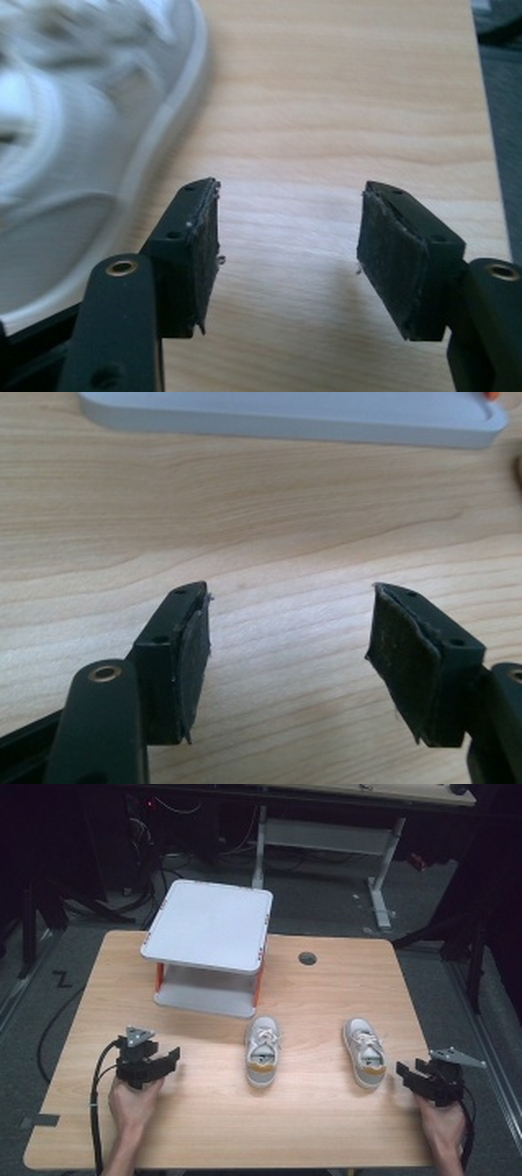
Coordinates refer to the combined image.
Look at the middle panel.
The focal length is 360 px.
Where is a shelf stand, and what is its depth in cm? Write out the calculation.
Location: (294, 416)
Edges: (93, 420), (506, 420)
Span in the image = 506 - 93 = 413 px
Real span: about 23.1 cm
Distance = focal length * real span / span in the image = 360 * 23.1 / 413 = 20.1 cm
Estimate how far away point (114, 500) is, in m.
0.151
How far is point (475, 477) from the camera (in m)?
0.199
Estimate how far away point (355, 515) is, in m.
0.169
